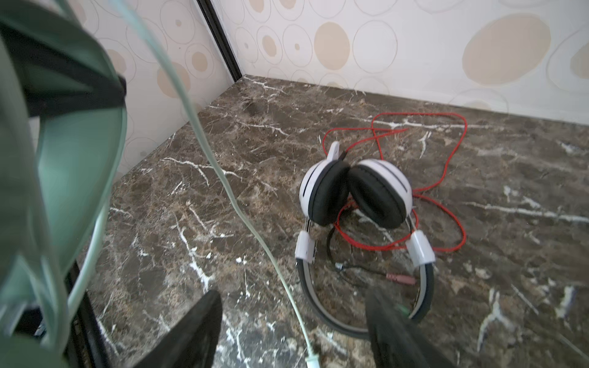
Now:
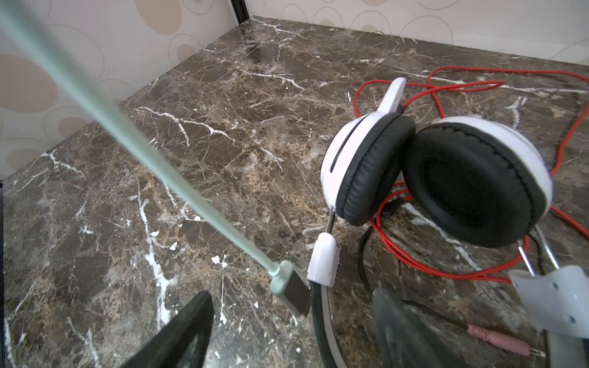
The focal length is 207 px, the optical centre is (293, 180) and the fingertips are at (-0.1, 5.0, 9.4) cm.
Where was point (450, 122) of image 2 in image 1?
[361, 164]
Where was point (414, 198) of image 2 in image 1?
[359, 206]
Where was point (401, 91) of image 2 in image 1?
[337, 148]
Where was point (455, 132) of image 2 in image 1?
[361, 170]
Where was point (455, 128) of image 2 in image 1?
[361, 168]
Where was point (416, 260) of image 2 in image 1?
[360, 243]
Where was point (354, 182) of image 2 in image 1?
[315, 201]
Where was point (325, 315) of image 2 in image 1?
[306, 276]
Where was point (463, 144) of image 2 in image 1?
[364, 176]
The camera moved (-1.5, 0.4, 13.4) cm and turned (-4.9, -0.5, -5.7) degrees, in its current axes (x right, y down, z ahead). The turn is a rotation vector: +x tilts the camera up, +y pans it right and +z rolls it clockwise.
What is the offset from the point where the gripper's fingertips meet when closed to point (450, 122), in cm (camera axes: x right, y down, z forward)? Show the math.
Match in image 1: (361, 164)
Lens distortion: small
Corrected for the turn = (361, 164) rotated by (4.9, 0.5, 5.7) degrees = (366, 153)
Disparity in x = 366 - 450 = -84 px
Pixels from centre = 366 - 293 = 73 px
Depth = (focal length * move right - pixels from centre * move ahead) / disparity = (207 * (-1.5) - 73 * 13.4) / (-84) = (-310.5 - 978.2) / (-84) = -1288.7 / (-84) = 15.3 cm
Right of the camera: about 11.5 cm
Down from the camera: about -4.1 cm
Offset = (right, down, depth) - fingertips = (11.5, -4.1, 15.3) - (-0.1, 5.0, 9.4) = (11.6, -9.1, 5.9) cm
Would the fingertips close on that exact spot? no
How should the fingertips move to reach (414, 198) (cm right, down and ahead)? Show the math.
Match in image 1: (359, 206)
Lens distortion: small
Corrected for the turn = (359, 206) rotated by (4.9, 0.5, 5.7) degrees = (358, 195)
Disparity in x = 358 - 414 = -56 px
Pixels from centre = 358 - 293 = 65 px
Depth = (focal length * move right - pixels from centre * move ahead) / disparity = (207 * (-1.5) - 65 * 13.4) / (-56) = (-310.5 - 871) / (-56) = -1181.5 / (-56) = 21.1 cm
Right of the camera = (x - centre x) * depth / focal length = (414 - 293) * 21.1 / 207 = 12.3 cm
Down from the camera = (y - centre y) * depth / focal length = (198 - 180) * 21.1 / 207 = 1.8 cm
Offset = (right, down, depth) - fingertips = (12.3, 1.8, 21.1) - (-0.1, 5.0, 9.4) = (12.4, -3.2, 11.7) cm
Would the fingertips close on that exact spot? no
